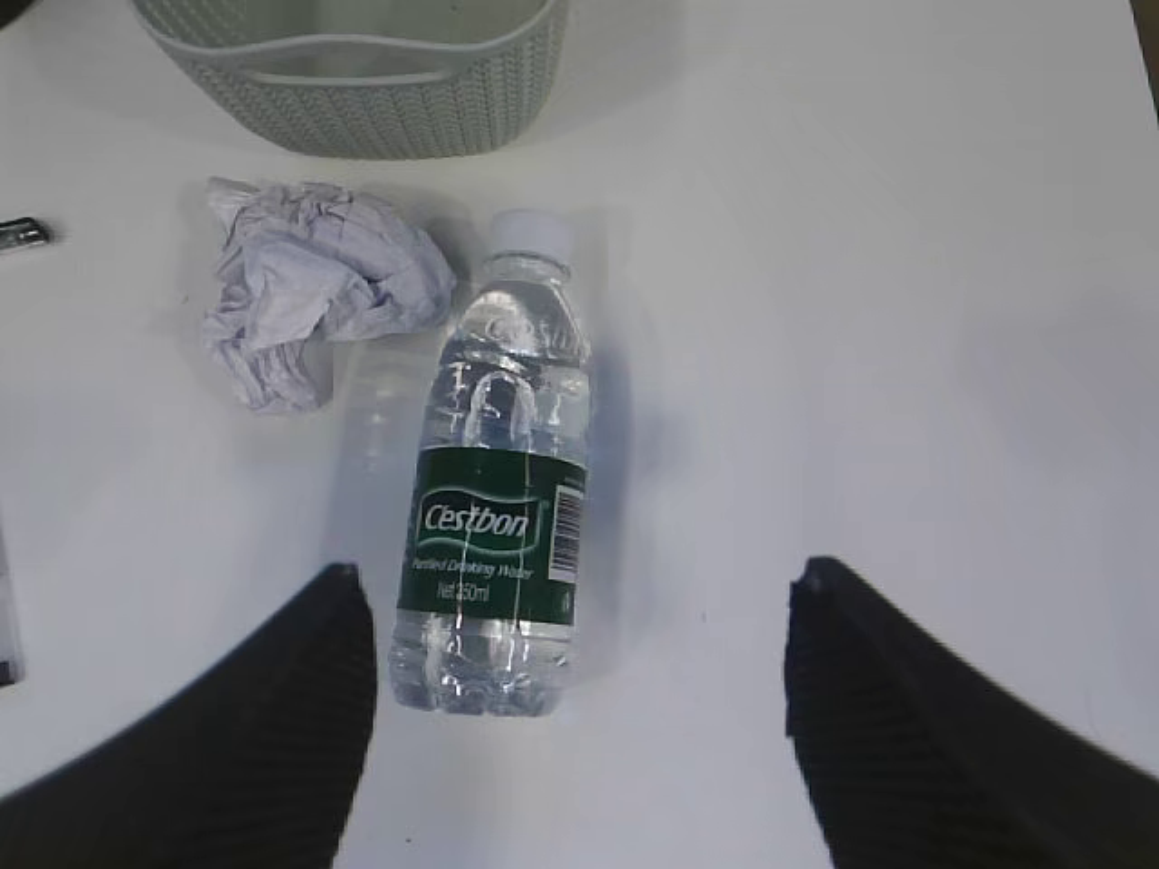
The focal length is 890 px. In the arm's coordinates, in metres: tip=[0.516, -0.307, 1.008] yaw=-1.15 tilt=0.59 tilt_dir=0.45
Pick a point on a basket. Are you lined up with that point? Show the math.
Basket: pixel (372, 80)
Going straight down, the gripper lands at: (575, 563)
Offset right in the image ≈ -0.067 m
Offset up in the image ≈ 0.160 m
Image right, in the arm's axes = (cos(yaw), sin(yaw)) = (cos(-1.15), sin(-1.15)) = (0.408, -0.913)
Image up, in the arm's axes = (-sin(yaw), cos(yaw)) = (0.913, 0.408)
Move = offset right × image right + offset up × image up = -0.067 × (0.408, -0.913) + 0.160 × (0.913, 0.408) = (0.119, 0.126) m
Target = tip + move = (0.516, -0.307) + (0.119, 0.126) = (0.635, -0.181) m
Length of the move = √(0.119² + 0.126²) = 0.173 m
Lined up (within 0.02 m)? 0.173 ≥ 0.02, so no
